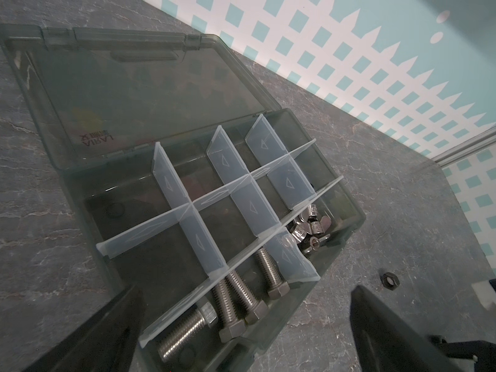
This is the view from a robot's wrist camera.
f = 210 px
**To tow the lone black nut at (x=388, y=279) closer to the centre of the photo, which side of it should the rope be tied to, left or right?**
left

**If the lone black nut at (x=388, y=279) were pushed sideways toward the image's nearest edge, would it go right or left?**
right

